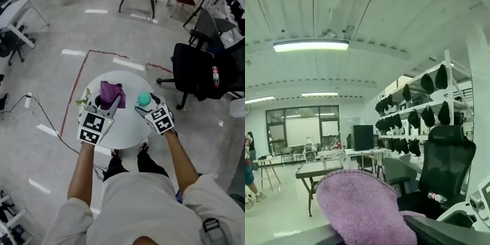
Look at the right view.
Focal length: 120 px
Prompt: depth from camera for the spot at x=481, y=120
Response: about 110.1 centimeters

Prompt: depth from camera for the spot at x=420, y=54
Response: about 236.4 centimeters

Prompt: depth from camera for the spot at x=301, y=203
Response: about 170.7 centimeters

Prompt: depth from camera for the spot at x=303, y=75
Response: about 355.6 centimeters

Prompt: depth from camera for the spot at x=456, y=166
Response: about 79.0 centimeters

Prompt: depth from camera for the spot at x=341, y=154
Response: about 526.3 centimeters

